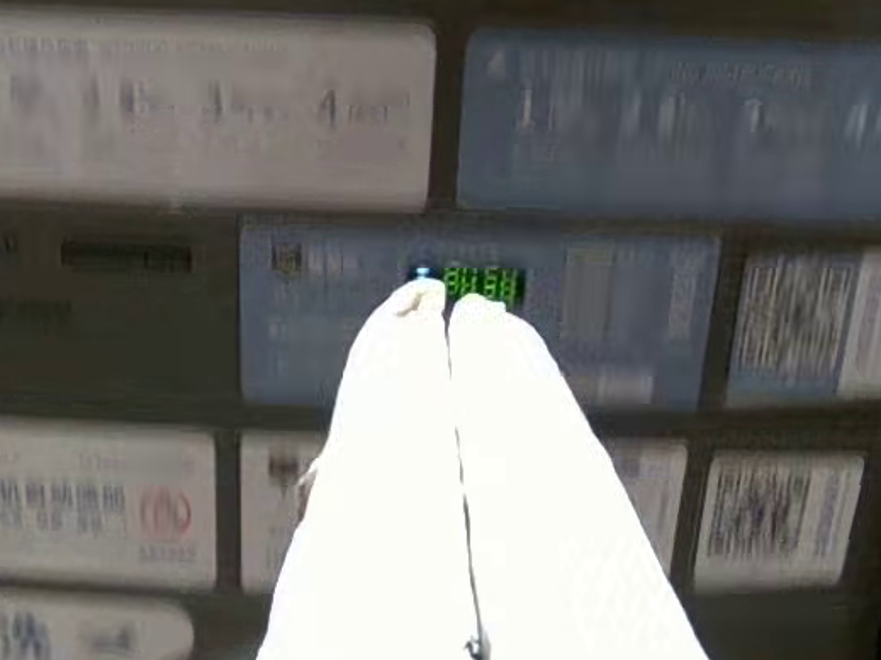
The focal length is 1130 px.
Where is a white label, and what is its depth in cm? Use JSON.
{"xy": [143, 107], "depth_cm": 62.2}
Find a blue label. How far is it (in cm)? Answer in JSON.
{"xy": [625, 124], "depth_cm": 62.5}
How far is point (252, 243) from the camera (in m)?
0.648
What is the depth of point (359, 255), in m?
0.650
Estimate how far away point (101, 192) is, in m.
0.640
